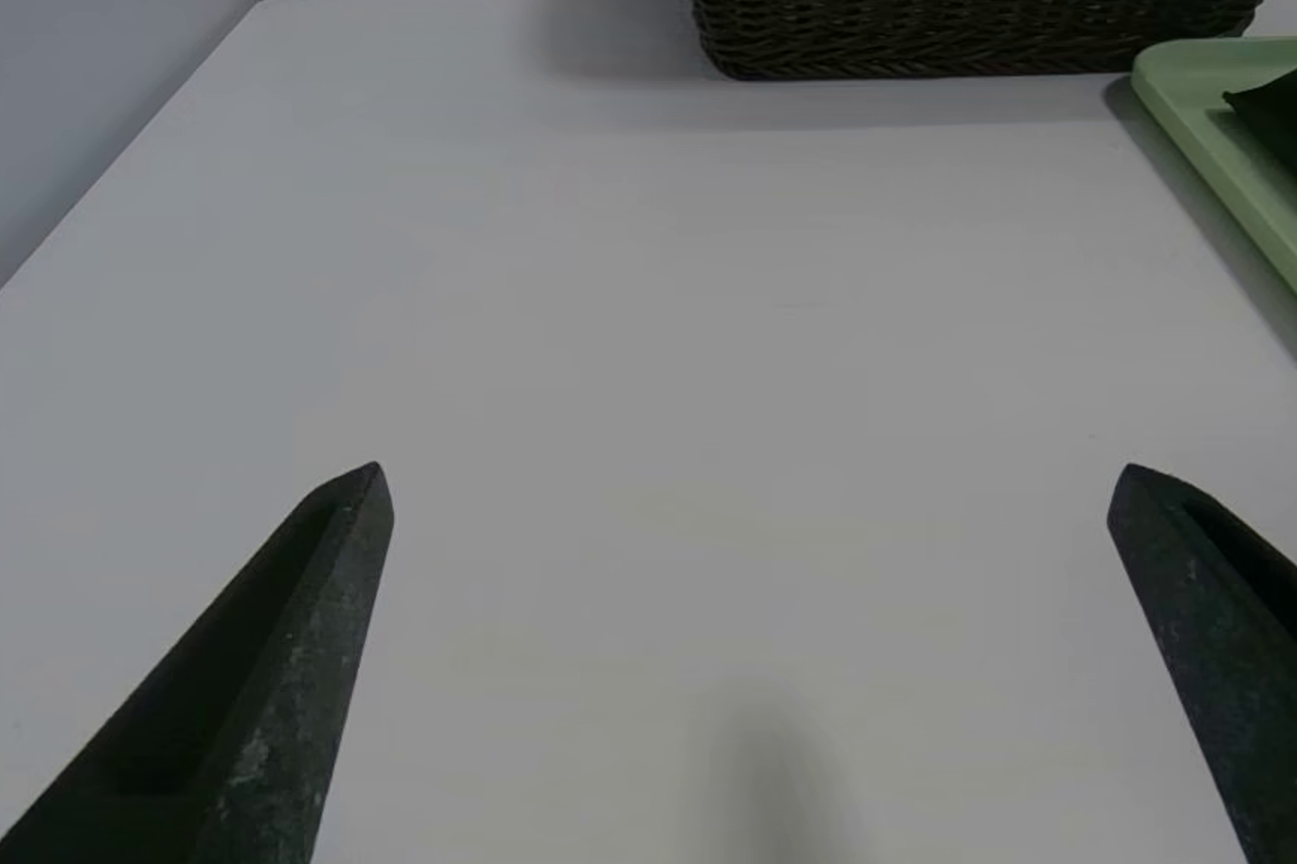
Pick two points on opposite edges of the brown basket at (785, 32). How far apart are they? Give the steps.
Real size ≈ 22.7 cm
Opposite edges: (701, 32), (1237, 32)
Size in the image = 1237 - 701 = 536 px
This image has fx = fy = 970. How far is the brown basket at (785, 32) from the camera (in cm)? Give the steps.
Depth = focal length × real size / size in the image = 970 × 22.7 / 536 = 41.1 cm
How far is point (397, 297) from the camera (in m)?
0.32
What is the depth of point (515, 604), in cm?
23.1
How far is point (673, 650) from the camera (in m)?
0.22
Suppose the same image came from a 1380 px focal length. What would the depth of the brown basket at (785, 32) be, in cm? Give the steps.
Depth = focal length × real size / size in the image = 1380 × 22.7 / 536 = 58.4 cm
